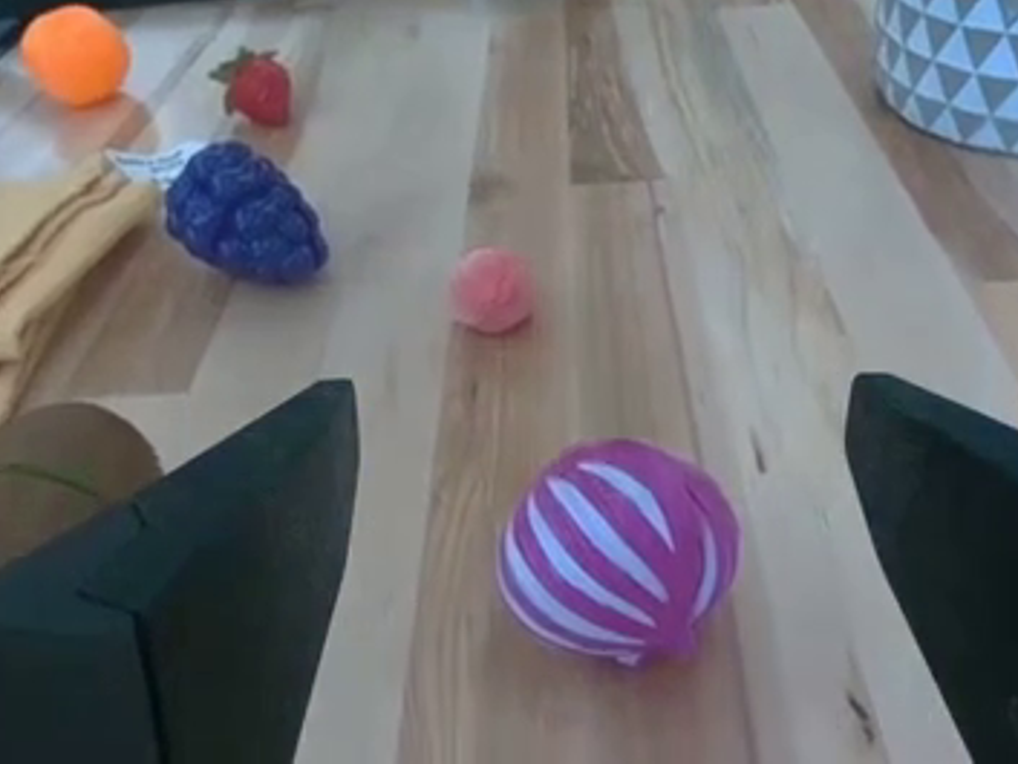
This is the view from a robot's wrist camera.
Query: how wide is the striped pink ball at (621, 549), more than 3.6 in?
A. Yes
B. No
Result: B
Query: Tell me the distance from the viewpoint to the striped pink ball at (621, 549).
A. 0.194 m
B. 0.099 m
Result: A
